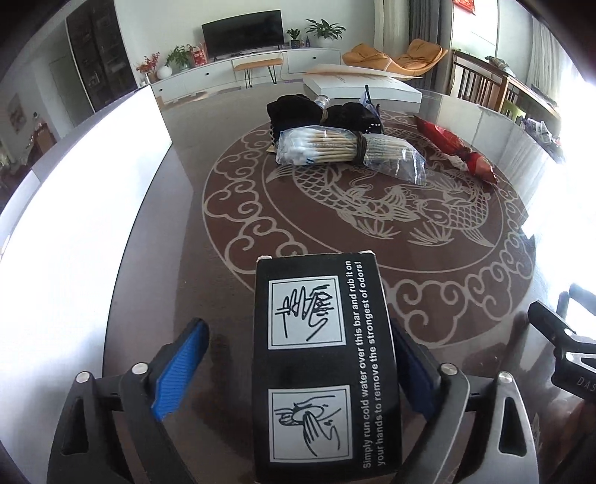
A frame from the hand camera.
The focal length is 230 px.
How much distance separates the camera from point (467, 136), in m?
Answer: About 0.248 m from the camera.
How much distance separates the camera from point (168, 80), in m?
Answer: About 1.765 m from the camera.
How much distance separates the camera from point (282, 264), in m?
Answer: About 0.105 m from the camera.
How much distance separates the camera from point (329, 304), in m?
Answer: About 0.093 m from the camera.
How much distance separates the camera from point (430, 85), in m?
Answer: About 1.565 m from the camera.
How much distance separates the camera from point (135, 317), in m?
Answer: About 0.132 m from the camera.
